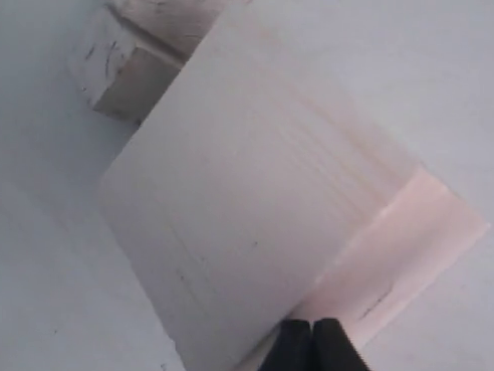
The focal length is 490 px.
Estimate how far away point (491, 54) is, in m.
0.187
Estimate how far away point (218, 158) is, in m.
0.142
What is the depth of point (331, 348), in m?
0.099
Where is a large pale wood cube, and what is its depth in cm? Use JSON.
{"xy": [261, 203], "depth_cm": 13.1}
